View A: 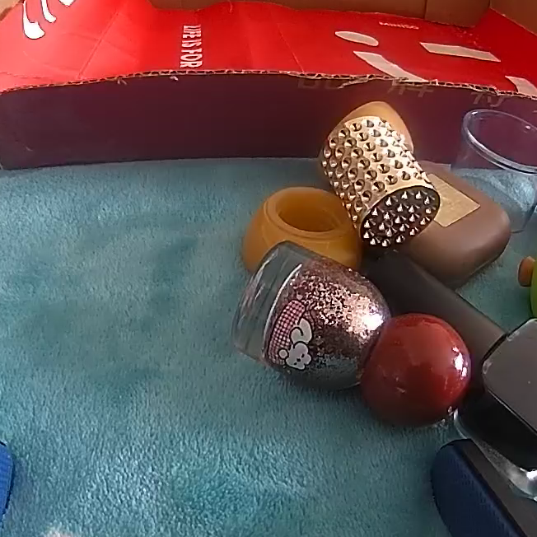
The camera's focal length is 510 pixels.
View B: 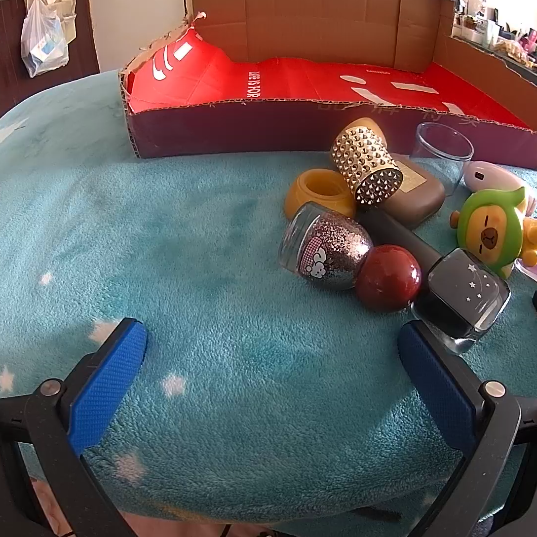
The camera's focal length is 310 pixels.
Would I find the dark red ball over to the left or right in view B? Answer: Right.
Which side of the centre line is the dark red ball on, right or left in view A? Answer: Right.
